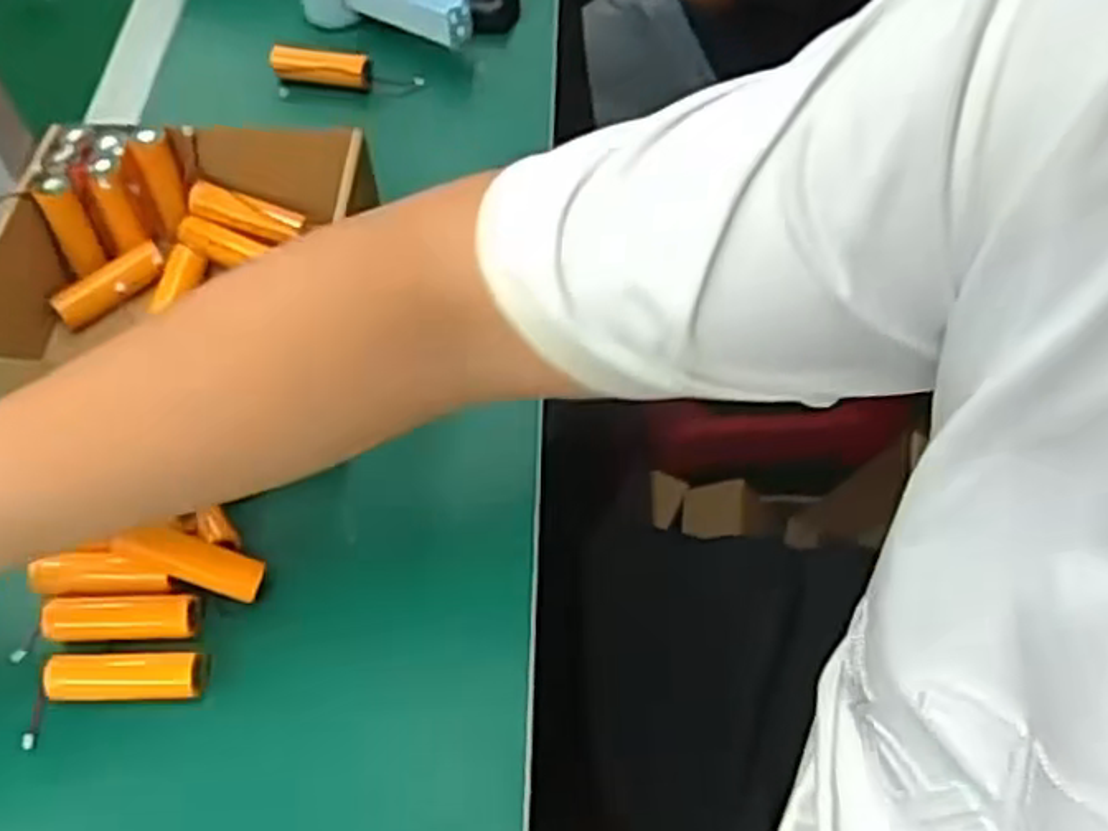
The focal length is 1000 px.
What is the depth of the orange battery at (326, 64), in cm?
71.5
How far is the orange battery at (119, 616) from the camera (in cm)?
49.8
